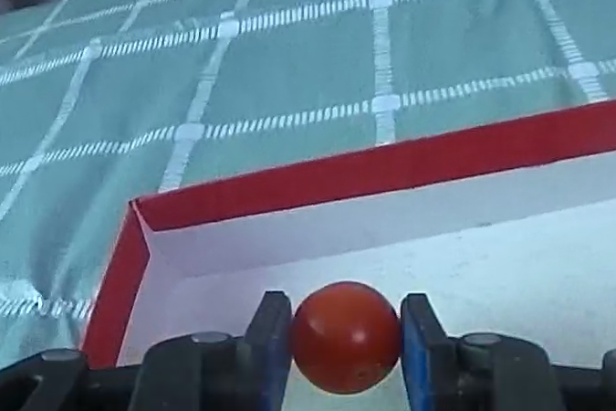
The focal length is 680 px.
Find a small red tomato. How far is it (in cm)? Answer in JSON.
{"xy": [348, 337], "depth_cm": 13.2}
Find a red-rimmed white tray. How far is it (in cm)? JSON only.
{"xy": [460, 159], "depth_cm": 21.0}
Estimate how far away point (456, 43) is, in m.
0.333
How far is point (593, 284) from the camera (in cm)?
18.7
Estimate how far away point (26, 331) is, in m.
0.218
